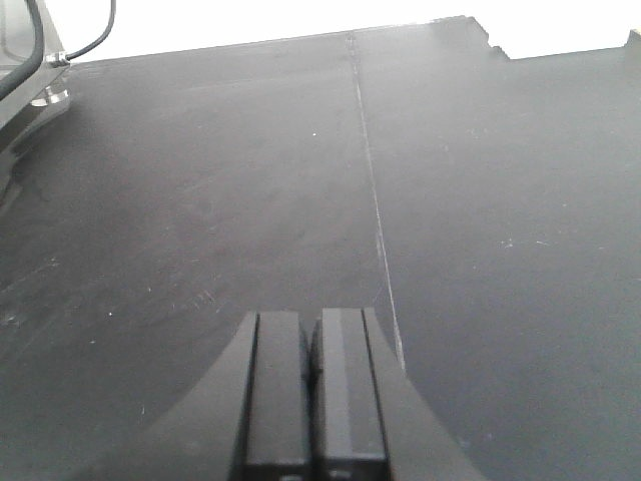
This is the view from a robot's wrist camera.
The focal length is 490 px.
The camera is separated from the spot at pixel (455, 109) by 49.1 centimeters.
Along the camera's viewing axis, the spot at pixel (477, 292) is 29.2 centimeters out.
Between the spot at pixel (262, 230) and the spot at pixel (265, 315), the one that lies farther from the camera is the spot at pixel (262, 230).
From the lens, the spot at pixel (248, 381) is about 8.5 centimeters away.
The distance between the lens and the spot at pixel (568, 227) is 32.9 centimeters.
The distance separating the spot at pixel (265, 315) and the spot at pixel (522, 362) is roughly 19.2 centimeters.
